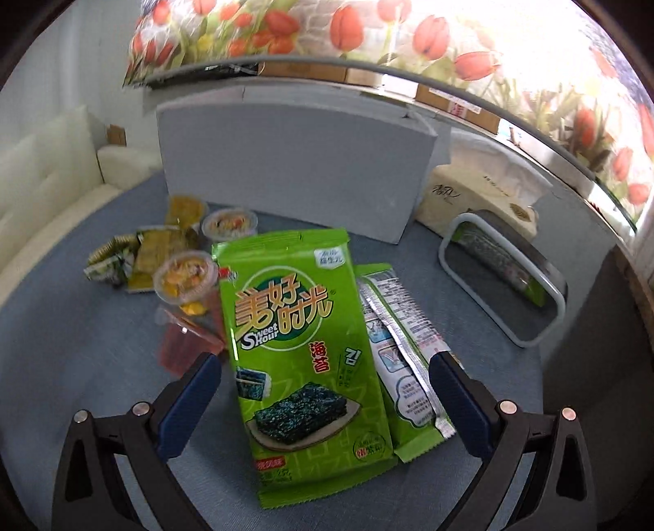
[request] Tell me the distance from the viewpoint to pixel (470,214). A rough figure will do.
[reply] About 19 cm.
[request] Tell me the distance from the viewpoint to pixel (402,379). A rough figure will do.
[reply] About 13 cm.
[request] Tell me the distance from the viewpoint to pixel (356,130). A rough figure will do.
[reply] About 18 cm.
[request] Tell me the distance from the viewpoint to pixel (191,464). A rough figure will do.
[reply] About 10 cm.
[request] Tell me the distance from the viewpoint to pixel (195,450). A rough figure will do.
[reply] About 11 cm.
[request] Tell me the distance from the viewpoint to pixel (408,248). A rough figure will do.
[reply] About 25 cm.
